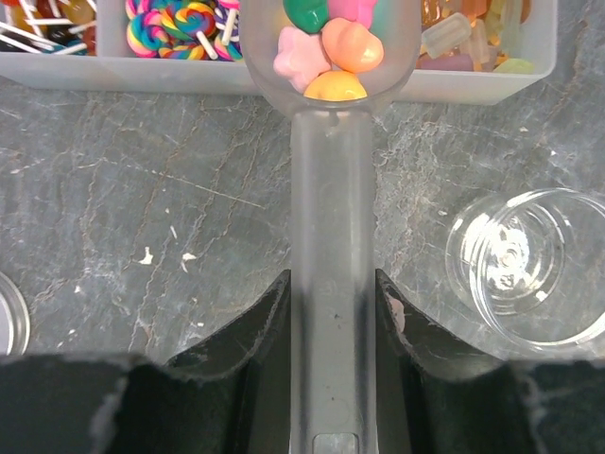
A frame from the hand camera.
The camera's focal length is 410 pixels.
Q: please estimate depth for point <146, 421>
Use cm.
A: The camera sees point <146, 421> at a depth of 3.7 centimetres.
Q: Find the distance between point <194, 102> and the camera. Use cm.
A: Along the camera's viewing axis, point <194, 102> is 25.1 centimetres out.
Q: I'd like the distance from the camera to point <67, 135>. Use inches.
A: Looking through the camera, point <67, 135> is about 10.0 inches away.
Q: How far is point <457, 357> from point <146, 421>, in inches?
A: Going straight from point <457, 357> to point <146, 421> covers 2.2 inches.
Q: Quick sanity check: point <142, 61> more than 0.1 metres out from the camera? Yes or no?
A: Yes.
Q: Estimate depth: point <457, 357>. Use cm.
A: Relative to the camera, point <457, 357> sits at a depth of 7.2 centimetres.
